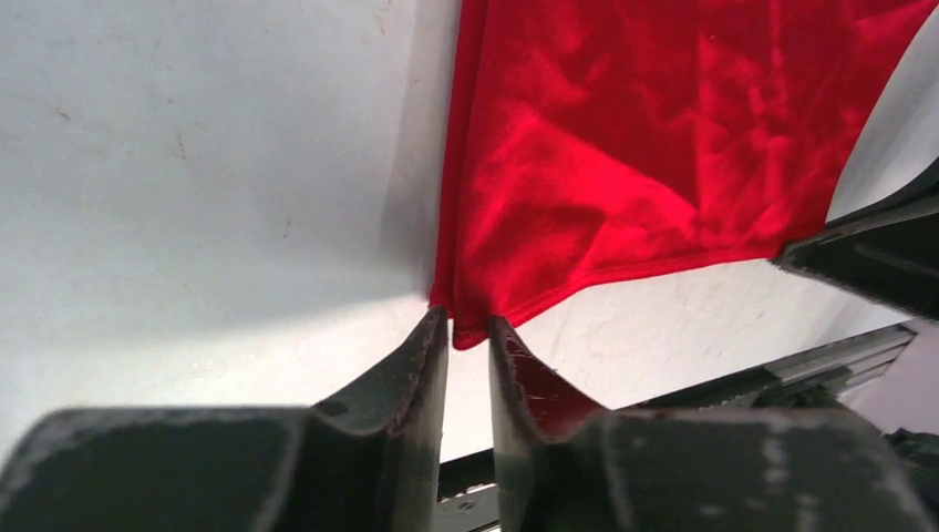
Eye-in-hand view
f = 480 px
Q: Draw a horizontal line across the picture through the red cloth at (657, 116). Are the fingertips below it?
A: yes
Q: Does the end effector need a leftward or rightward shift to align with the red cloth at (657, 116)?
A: right
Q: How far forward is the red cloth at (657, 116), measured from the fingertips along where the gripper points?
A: 6.8cm
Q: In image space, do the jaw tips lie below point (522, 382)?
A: no
